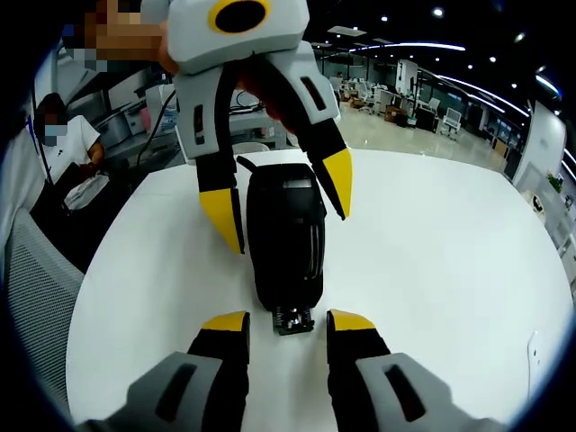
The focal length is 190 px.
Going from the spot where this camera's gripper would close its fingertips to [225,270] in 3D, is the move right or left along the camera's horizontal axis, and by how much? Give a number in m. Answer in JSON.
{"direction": "left", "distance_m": 0.063}

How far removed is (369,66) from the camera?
146.70 inches

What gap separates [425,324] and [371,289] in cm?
6.1

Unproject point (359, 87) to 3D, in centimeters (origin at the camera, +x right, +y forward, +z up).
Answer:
(178.9, 389.0, 353.2)

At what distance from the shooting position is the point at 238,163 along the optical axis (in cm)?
30.7

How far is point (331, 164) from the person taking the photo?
11.4cm

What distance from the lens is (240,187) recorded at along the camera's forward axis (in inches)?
10.02

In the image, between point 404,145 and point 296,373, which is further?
point 404,145

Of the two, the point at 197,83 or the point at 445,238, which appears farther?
the point at 445,238

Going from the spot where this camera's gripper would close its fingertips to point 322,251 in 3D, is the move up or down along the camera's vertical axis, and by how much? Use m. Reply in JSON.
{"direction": "up", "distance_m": 0.045}

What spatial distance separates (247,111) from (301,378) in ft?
3.05

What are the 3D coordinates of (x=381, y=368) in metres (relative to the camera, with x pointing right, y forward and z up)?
(0.033, 0.048, -0.054)

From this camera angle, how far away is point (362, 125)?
3.08 metres

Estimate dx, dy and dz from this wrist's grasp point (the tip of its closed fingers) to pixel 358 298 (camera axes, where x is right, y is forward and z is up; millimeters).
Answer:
(50, 13, 0)

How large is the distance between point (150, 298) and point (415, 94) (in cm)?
547.4

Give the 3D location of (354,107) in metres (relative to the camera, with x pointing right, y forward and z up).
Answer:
(1.624, 4.132, 2.967)

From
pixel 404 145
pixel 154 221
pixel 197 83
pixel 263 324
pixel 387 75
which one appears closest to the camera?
pixel 197 83

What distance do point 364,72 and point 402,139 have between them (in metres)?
2.99

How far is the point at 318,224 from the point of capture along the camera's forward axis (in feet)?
0.32

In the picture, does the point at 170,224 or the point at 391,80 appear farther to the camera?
the point at 391,80

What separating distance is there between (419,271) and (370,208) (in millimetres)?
97

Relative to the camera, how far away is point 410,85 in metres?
3.15

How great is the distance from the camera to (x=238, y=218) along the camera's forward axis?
119mm

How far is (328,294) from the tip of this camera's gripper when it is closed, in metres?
0.03

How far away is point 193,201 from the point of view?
0.771 feet

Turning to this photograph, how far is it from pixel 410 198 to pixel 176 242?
1.003 feet

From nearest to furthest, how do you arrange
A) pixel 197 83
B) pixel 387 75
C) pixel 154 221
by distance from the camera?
pixel 197 83 < pixel 154 221 < pixel 387 75
